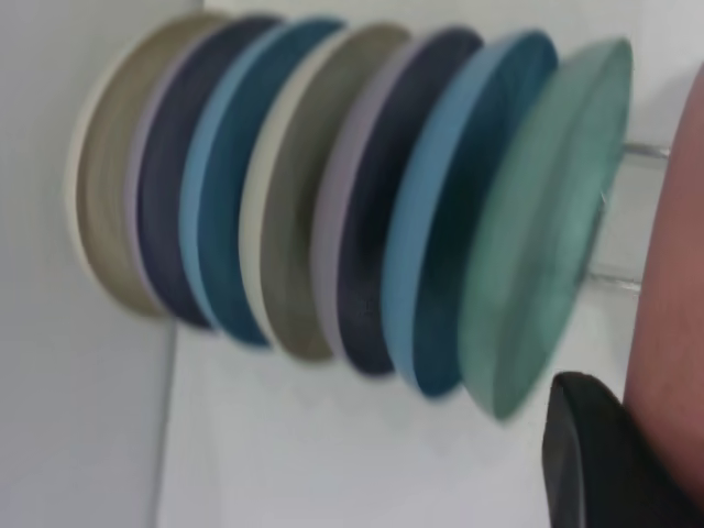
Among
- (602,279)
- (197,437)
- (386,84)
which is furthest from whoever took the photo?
(197,437)

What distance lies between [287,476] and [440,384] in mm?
306

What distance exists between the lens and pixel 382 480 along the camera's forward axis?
21.73 inches

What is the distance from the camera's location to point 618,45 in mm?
283

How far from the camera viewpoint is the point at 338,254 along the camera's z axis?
0.912 ft

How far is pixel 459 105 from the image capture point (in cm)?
26.4

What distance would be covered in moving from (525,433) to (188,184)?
0.315 m

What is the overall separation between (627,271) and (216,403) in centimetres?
36.1

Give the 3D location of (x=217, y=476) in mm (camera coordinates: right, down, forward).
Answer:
(-130, 188, 620)

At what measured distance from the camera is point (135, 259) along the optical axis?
0.342m

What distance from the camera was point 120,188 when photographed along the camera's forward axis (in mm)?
341

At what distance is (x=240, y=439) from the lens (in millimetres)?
600

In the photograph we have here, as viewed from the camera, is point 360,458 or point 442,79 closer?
point 442,79

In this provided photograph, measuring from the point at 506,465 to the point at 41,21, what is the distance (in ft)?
1.451

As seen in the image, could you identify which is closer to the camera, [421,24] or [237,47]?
[237,47]

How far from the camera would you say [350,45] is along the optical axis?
31.1cm

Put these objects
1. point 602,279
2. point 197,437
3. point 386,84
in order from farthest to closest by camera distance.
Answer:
point 197,437 → point 602,279 → point 386,84

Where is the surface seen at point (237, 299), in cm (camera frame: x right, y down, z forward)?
(-6.2, 1.4, 34.0)

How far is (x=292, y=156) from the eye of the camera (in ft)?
0.956

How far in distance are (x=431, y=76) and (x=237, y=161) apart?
3.75 inches

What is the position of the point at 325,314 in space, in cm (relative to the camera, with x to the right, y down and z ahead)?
(-1.5, 1.9, 30.3)

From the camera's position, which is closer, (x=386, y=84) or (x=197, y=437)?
(x=386, y=84)

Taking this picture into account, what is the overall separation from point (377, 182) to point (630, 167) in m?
0.219
